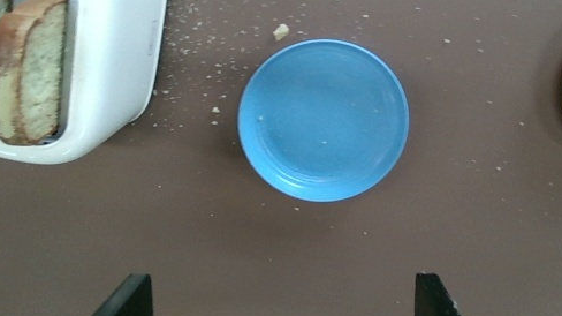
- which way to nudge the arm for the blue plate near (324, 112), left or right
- Easy: right.
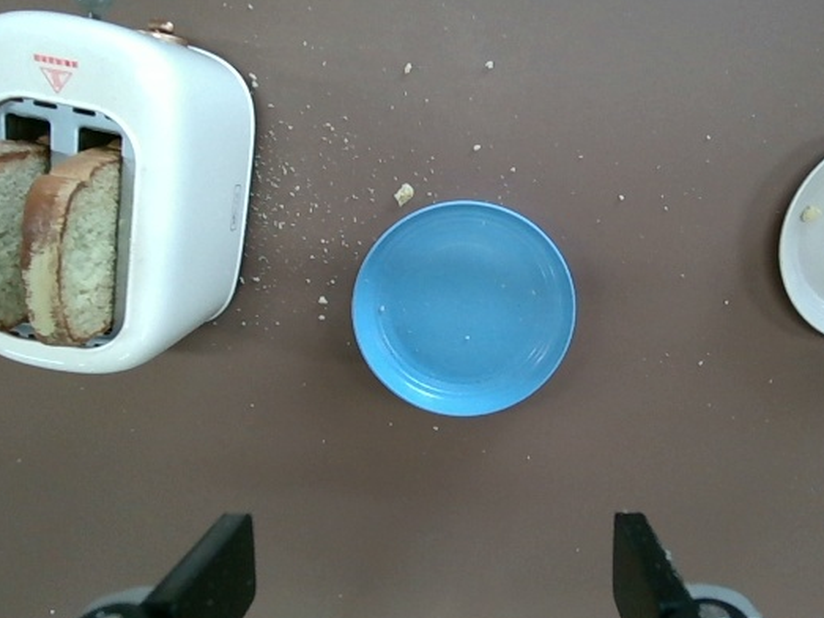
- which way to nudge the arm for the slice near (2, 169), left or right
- Easy: left.
